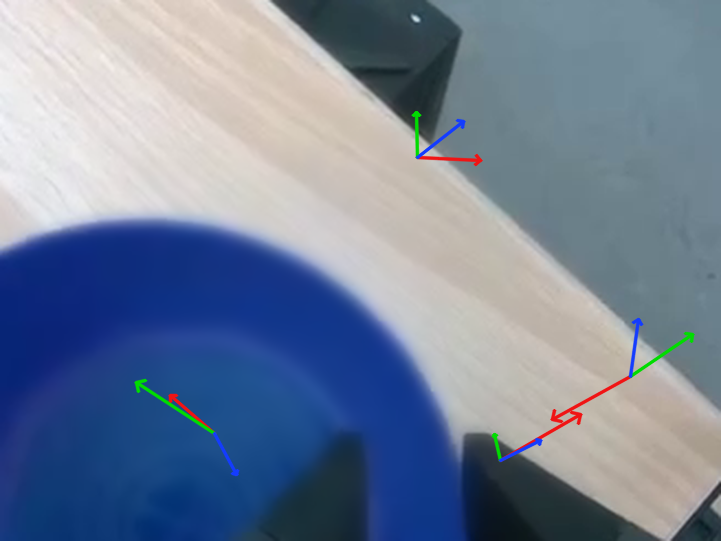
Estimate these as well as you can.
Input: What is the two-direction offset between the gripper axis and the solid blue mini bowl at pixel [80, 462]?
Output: Left by 6.5 centimeters, down by 2.0 centimeters.
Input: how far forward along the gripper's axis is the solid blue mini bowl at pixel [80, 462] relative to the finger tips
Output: About 3.1 centimeters.
